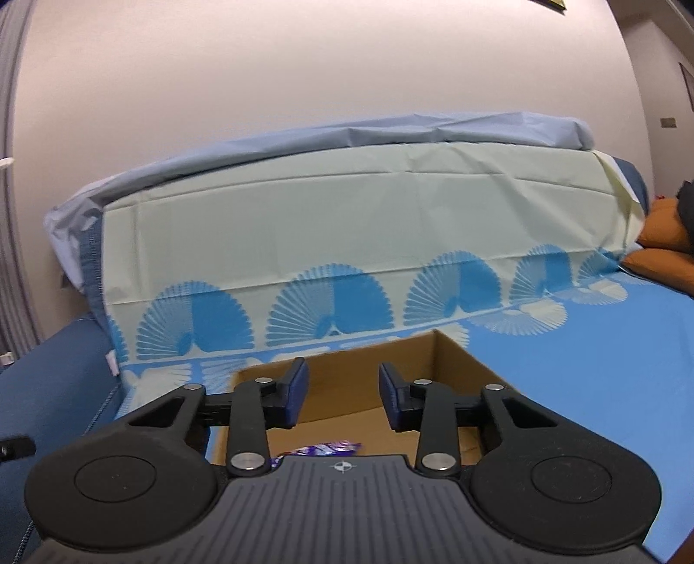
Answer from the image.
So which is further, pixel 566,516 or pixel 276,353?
pixel 276,353
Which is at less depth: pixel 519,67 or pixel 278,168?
pixel 278,168
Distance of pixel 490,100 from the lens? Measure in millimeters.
828
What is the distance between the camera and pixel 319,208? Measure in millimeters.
662
